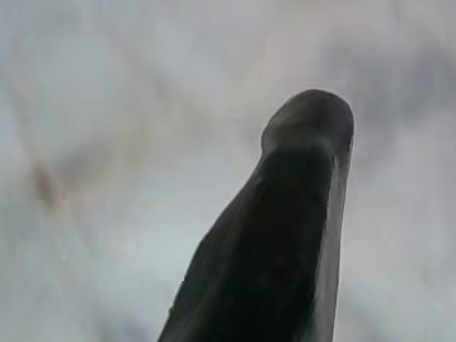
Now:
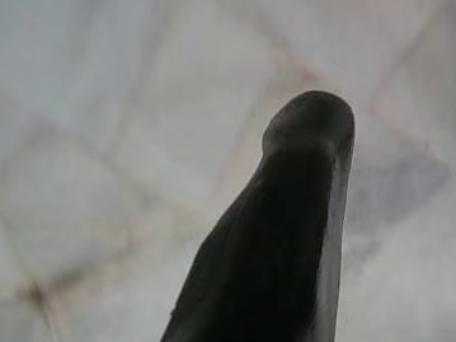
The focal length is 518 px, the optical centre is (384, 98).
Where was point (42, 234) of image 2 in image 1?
[54, 119]
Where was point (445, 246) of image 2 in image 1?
out of view
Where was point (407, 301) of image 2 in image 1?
[415, 211]
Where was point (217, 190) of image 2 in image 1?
[233, 84]
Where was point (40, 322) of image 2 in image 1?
[44, 209]
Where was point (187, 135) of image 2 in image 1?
[207, 26]
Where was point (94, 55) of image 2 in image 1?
out of view
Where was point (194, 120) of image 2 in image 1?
[216, 11]
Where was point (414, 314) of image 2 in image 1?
[422, 225]
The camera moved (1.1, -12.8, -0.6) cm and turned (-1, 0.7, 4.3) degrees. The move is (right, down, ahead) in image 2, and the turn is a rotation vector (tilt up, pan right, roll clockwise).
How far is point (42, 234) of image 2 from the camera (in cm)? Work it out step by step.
Same point in image 1: (54, 119)
Lens distortion: small
Without the rotation = (54, 119) rotated by (1, -0.7, -4.3) degrees = (48, 135)
Disparity in y = 135 - 234 = -99 px
Pixels from centre = 135 - 98 = 37 px
Depth = (focal length * move down - pixels from centre * move ahead) / disparity = (518 * (-12.8) - 37 * (-0.6)) / (-99) = (-6630.4 - (-22.2)) / (-99) = -6608.2 / (-99) = 66.7 cm
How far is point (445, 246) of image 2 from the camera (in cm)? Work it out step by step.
Same point in image 1: out of view, so can't triangulate
Depth by eye: about 62.2 cm
